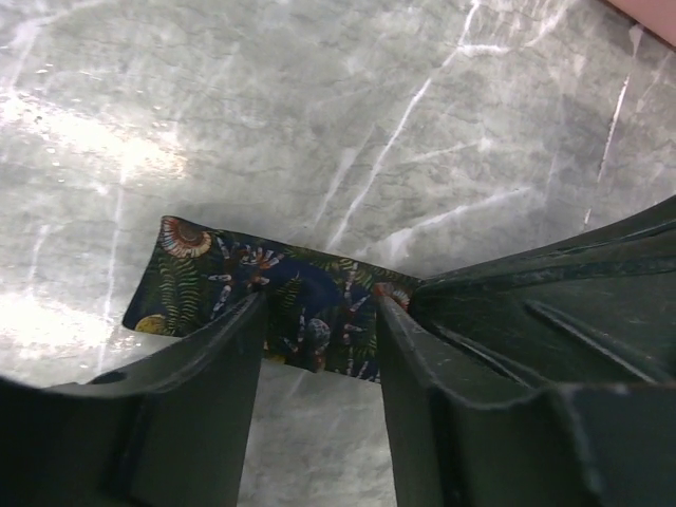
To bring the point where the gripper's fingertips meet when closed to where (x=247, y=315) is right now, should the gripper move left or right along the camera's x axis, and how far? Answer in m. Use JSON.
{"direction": "left", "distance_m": 0.021}

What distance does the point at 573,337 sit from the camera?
0.12 metres

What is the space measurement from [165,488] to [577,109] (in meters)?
0.25

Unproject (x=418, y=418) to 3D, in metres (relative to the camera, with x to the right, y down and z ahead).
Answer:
(0.017, 0.033, 0.084)

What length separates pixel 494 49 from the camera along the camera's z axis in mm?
195

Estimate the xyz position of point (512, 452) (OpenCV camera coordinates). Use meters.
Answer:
(0.020, 0.023, 0.047)

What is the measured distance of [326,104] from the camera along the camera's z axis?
16.7 centimetres

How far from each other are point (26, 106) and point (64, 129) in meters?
0.01

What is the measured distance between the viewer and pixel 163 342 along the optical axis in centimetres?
15.4

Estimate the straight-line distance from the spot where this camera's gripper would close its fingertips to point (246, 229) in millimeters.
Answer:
42

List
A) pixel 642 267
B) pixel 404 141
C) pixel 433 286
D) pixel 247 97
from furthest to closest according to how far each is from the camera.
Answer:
pixel 404 141, pixel 247 97, pixel 433 286, pixel 642 267

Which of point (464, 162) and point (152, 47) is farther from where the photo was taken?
point (464, 162)

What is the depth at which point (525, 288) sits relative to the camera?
118 mm

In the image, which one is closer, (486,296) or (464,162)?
(486,296)

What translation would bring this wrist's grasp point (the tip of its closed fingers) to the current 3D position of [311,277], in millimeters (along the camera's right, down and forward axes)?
(-4, -10, 6)

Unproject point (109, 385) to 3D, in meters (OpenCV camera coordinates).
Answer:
(-0.038, 0.022, 0.069)

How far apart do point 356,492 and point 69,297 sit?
5.88 inches

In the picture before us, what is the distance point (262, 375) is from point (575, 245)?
123mm

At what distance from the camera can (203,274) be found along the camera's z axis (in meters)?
0.13

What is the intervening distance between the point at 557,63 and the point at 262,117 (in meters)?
0.16

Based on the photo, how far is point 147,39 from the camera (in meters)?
0.14

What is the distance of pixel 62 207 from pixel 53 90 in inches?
1.49

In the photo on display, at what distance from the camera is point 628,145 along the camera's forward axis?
9.30 inches

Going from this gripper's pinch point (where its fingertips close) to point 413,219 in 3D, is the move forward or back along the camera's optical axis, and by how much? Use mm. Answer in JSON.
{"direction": "forward", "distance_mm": 39}

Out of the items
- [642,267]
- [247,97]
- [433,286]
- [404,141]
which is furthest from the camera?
[404,141]

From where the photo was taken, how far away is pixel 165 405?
7.0 cm

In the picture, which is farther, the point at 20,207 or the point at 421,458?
the point at 20,207
